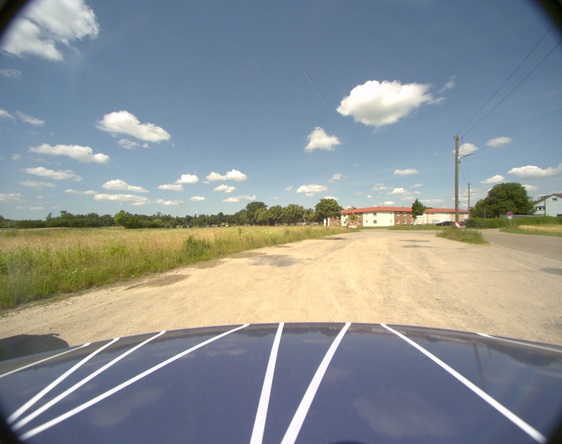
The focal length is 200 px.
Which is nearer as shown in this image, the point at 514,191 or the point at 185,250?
the point at 185,250

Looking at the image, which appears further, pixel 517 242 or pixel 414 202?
pixel 414 202

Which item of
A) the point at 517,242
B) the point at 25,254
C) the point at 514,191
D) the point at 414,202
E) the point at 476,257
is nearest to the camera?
the point at 25,254

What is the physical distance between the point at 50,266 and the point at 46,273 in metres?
1.18

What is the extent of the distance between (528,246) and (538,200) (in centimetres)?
9978

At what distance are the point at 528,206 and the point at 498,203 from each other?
8419mm

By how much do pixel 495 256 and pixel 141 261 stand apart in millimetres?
14264

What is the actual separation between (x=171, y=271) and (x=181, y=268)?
0.54 metres

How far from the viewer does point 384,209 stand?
68.7 meters

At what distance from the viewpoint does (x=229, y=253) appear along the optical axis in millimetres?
10971

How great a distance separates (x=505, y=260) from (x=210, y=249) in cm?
1312

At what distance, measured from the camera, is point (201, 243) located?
33.9 feet

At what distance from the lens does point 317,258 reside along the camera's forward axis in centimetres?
971

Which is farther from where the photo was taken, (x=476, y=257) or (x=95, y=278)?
(x=476, y=257)

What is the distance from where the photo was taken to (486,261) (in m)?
7.66

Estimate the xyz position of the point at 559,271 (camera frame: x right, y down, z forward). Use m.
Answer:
(8.36, 1.42, 5.95)

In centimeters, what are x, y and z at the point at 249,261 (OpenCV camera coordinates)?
(-154, 175, 929)

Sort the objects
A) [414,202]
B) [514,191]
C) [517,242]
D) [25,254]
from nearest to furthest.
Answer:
[25,254], [517,242], [414,202], [514,191]

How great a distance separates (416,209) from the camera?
4204cm

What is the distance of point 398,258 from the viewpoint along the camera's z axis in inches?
346

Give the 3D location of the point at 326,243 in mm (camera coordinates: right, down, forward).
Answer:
(3638, 1599, 16316)

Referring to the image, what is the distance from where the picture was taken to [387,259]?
8.75m

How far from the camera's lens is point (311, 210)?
7395cm
